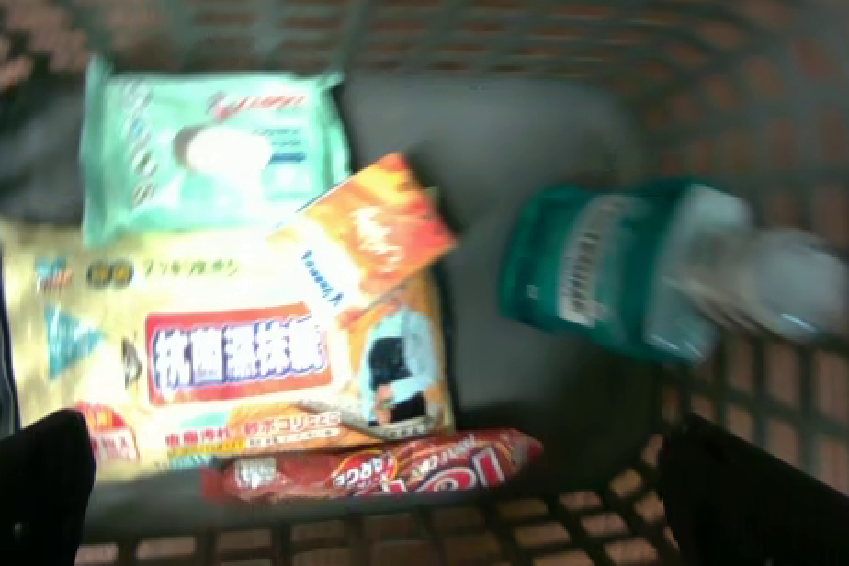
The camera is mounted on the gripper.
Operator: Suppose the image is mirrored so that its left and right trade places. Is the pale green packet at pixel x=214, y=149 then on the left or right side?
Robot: Right
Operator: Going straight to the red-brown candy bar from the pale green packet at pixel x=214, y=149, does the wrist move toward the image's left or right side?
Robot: Right
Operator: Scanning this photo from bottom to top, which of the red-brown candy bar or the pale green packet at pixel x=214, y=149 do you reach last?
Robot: The pale green packet
